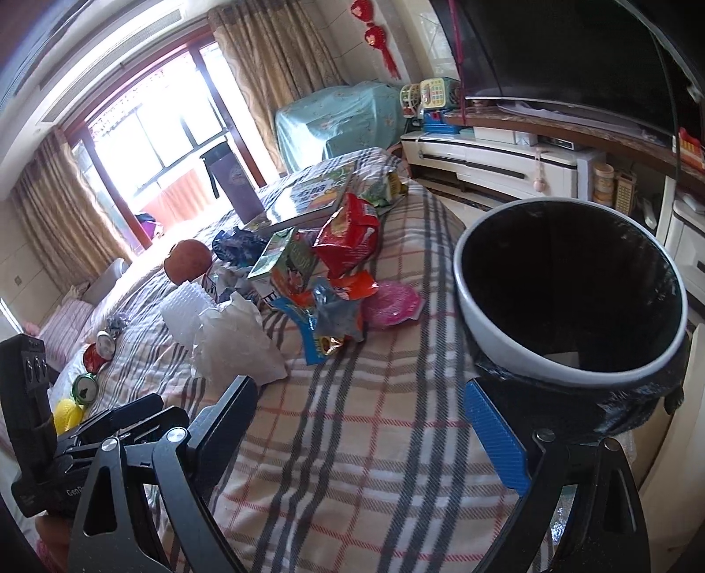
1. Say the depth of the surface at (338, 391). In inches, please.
The surface at (338, 391) sits about 7.0 in away.
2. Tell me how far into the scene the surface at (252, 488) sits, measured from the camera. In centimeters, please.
About 14.2 cm from the camera.
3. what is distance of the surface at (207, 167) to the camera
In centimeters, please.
The surface at (207, 167) sits about 46.1 cm away.
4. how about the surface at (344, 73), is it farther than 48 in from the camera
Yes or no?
Yes.
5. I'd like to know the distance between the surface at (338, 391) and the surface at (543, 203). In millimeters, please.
~258 mm
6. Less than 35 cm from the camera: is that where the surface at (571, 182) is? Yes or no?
No.
